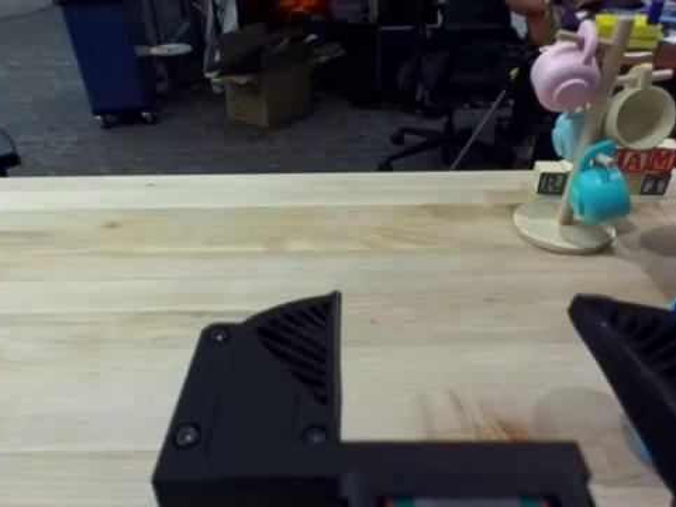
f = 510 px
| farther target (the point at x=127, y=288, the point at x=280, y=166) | point at x=280, y=166 |
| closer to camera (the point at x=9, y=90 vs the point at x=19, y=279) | point at x=19, y=279 |
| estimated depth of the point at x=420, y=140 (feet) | 10.0 |
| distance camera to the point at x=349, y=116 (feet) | 10.9 |
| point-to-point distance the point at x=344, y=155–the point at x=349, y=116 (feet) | 1.8 |
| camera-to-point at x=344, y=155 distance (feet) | 9.5 |
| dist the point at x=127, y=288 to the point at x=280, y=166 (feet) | 7.9 |
